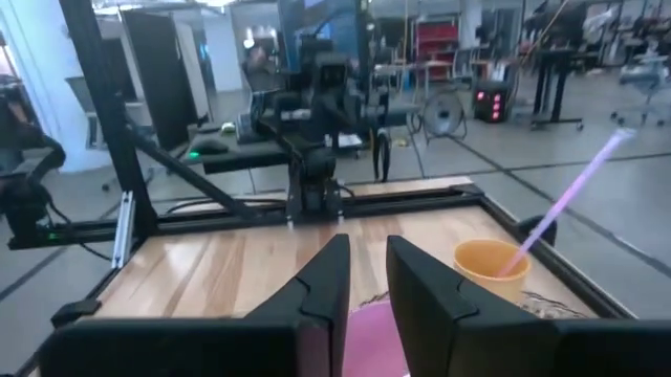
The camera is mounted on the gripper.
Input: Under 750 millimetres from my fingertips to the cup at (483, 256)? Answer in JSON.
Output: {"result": true}
